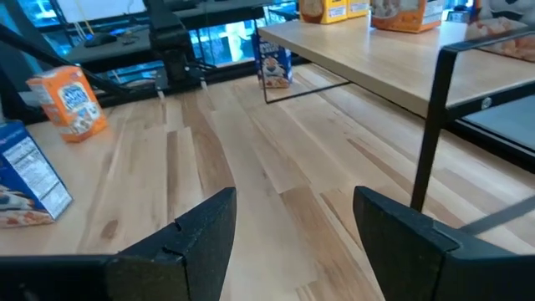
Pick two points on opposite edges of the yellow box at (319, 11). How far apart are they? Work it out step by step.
Real span ≈ 7.8 cm
Edge pixels: (300, 11), (346, 11)
Apparent span = 346 - 300 = 46 px
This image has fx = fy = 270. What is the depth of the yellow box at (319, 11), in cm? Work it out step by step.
Depth = focal length · real span / apparent span = 270 · 7.8 / 46 = 45.8 cm
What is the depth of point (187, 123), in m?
0.529
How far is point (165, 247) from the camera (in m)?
0.061
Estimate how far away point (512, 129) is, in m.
0.367
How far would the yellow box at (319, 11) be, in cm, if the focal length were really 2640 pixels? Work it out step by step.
Depth = focal length · real span / apparent span = 2640 · 7.8 / 46 = 447.7 cm
